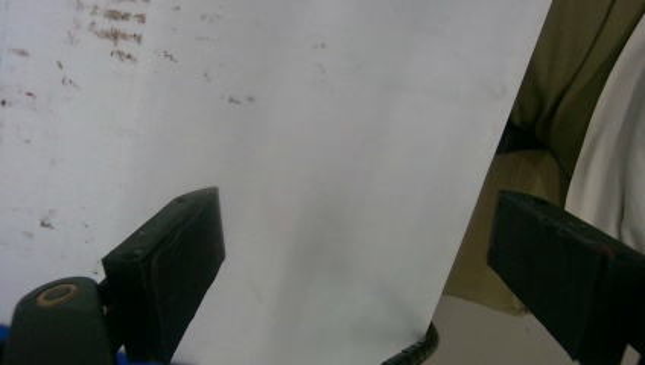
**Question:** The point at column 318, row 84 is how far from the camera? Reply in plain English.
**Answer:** Its depth is about 198 millimetres.

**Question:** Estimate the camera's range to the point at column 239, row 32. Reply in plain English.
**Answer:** Somewhere near 192 millimetres.

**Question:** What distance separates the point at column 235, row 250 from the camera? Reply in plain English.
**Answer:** 213 millimetres.

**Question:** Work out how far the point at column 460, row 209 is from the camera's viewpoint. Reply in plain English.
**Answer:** Roughly 212 millimetres.

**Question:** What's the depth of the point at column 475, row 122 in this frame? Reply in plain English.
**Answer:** Somewhere near 204 millimetres.

